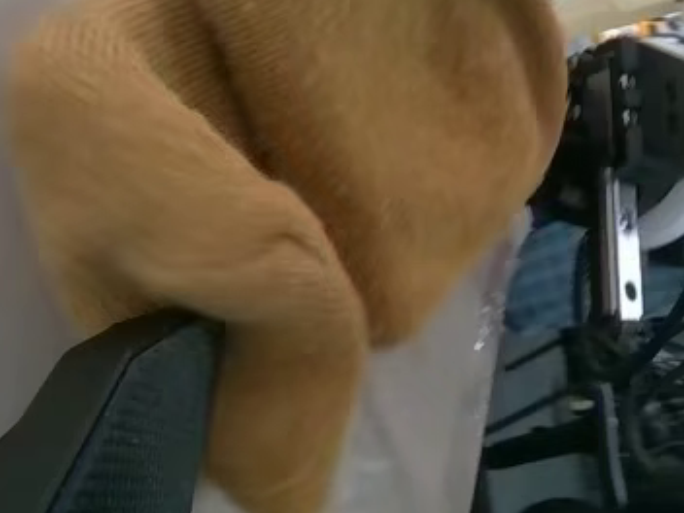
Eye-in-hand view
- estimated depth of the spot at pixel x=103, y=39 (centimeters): 9.4
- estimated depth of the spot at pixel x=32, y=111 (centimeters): 9.1
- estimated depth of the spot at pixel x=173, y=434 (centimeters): 8.3
